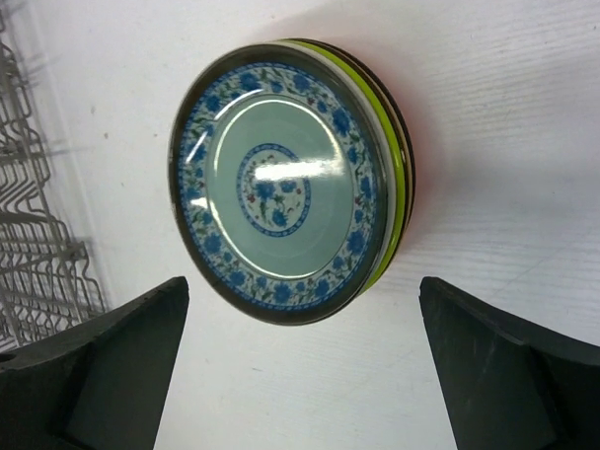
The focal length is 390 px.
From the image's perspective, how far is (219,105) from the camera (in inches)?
8.89

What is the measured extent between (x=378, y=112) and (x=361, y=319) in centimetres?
14.2

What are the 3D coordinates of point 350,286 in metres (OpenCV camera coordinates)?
(0.026, 0.031, 0.195)

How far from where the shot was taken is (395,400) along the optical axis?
0.262 metres

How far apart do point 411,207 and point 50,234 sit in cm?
44.6

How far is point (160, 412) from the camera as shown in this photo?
0.403ft

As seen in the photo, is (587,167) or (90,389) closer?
(90,389)

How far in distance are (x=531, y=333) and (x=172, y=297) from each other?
0.352 ft

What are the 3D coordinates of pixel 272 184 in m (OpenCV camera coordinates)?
(-0.015, -0.023, 0.222)

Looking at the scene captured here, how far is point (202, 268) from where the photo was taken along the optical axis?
0.251m

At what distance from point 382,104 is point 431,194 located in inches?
2.50

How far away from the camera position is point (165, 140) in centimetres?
31.7

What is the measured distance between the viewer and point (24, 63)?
39.9 cm

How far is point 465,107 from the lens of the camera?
19.2cm

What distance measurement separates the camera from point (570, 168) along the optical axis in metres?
0.175

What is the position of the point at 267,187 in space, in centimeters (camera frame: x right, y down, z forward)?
(-1.8, -2.1, 22.4)

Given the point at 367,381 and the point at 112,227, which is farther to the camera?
the point at 112,227

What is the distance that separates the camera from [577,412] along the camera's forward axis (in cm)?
6.3

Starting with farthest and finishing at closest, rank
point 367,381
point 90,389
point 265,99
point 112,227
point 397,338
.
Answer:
point 112,227 > point 367,381 > point 397,338 > point 265,99 > point 90,389

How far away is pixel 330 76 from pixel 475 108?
7.4 cm

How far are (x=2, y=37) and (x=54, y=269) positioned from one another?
0.857 feet

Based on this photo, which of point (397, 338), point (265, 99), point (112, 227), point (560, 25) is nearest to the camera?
point (560, 25)

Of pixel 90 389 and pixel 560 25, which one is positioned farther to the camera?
pixel 560 25
